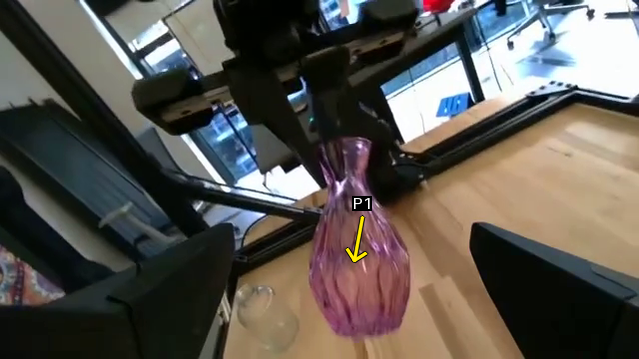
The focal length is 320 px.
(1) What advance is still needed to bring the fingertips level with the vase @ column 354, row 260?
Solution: roughly 49 mm
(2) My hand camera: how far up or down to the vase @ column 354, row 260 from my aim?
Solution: 44 mm down
